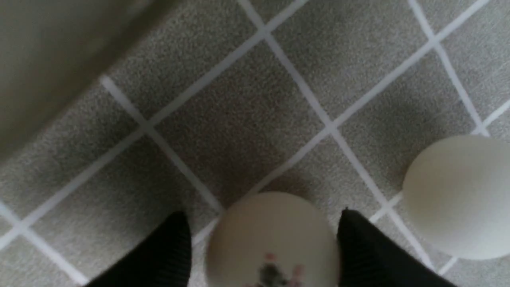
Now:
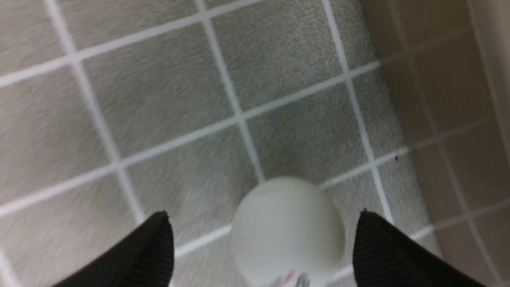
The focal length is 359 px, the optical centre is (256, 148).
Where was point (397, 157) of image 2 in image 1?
out of view
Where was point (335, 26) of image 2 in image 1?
out of view
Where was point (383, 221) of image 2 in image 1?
on the gripper
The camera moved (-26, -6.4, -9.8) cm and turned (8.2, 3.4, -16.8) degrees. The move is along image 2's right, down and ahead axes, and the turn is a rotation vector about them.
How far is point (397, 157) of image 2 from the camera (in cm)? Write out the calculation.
Same point in image 1: out of view, so can't triangulate
Estimated depth ≈ 15.7 cm
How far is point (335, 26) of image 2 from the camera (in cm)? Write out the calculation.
Same point in image 1: out of view, so can't triangulate
Estimated depth ≈ 14.5 cm
